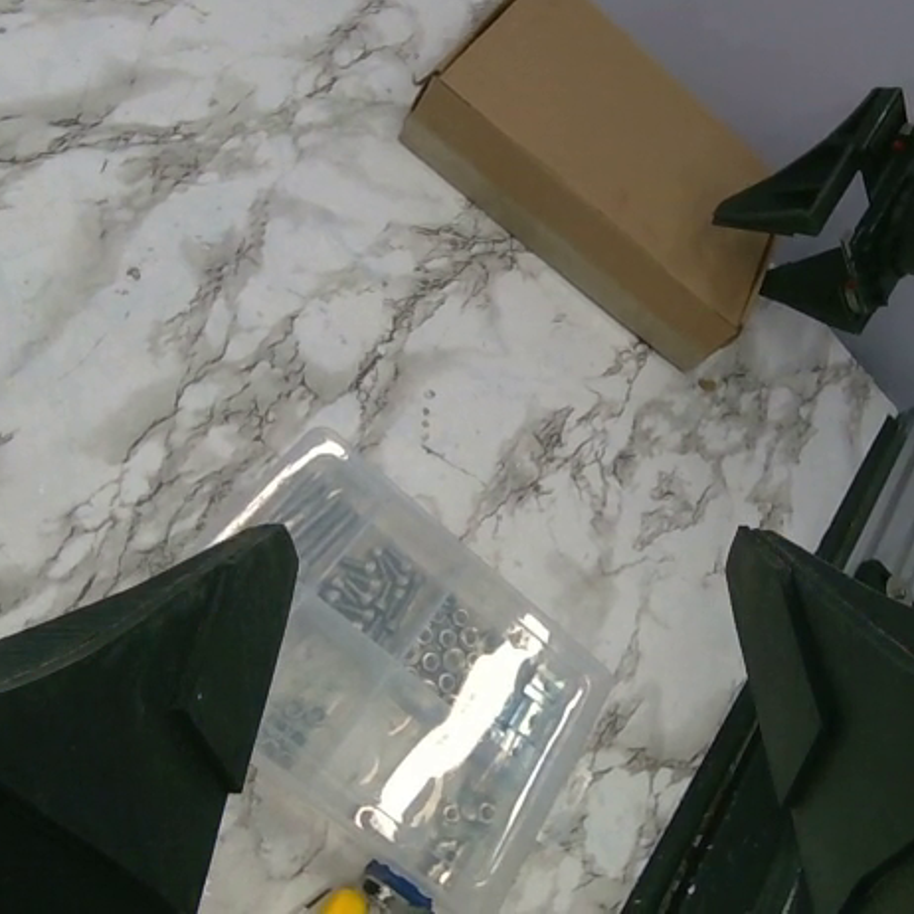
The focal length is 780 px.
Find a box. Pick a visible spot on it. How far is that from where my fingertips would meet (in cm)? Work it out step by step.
Where the fingertips would meet: at (509, 547), depth ~ 14.9 cm
Box: at (548, 117), depth ~ 50.9 cm
Ahead = object depth - fingertip depth = 50.9 - 14.9 = 36.0 cm
Right of the fingertips ~ 0.9 cm
Down from the fingertips ~ -23.7 cm
Distance = sqrt(ahead**2 + right**2 + down**2) = sqrt(36.0**2 + 0.9**2 + (-23.7)**2) = 43.1 cm
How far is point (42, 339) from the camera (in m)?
0.362
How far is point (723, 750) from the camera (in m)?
0.474
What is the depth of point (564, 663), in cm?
44.1
